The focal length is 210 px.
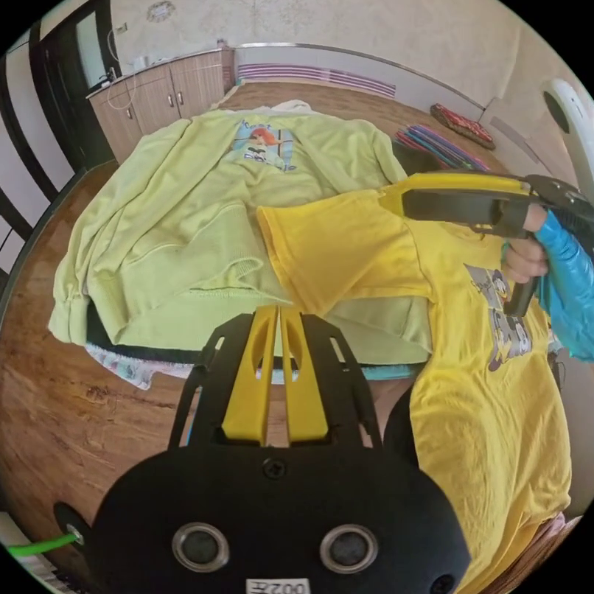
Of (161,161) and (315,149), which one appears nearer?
(161,161)

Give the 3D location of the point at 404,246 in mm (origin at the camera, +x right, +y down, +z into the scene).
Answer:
(155, -73, 275)

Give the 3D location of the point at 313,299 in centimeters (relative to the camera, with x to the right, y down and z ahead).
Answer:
(1.8, 0.3, 22.5)

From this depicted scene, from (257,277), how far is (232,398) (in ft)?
0.641

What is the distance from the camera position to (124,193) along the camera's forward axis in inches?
11.07

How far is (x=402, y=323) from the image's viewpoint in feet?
0.783

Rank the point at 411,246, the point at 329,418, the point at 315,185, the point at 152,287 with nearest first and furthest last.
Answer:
the point at 329,418
the point at 152,287
the point at 411,246
the point at 315,185

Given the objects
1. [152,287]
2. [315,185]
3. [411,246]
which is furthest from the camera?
[315,185]

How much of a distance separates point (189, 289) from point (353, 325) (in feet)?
0.699

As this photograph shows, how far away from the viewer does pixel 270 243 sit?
0.875 feet

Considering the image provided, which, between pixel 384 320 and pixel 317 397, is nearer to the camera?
pixel 317 397

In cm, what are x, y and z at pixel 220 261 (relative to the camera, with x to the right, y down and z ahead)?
(-8.6, -4.1, 22.3)

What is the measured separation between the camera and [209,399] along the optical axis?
0.065 metres

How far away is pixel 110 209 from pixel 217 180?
0.698 feet

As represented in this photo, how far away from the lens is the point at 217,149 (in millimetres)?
398

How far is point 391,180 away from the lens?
0.374 m

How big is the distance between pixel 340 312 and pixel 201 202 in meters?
0.294

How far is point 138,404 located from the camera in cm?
72.9

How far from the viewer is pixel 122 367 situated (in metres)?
0.400

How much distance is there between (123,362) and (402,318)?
606 millimetres

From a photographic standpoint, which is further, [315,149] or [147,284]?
[315,149]

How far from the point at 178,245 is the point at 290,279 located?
0.159 m

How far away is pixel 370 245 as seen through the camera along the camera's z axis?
26.8 centimetres
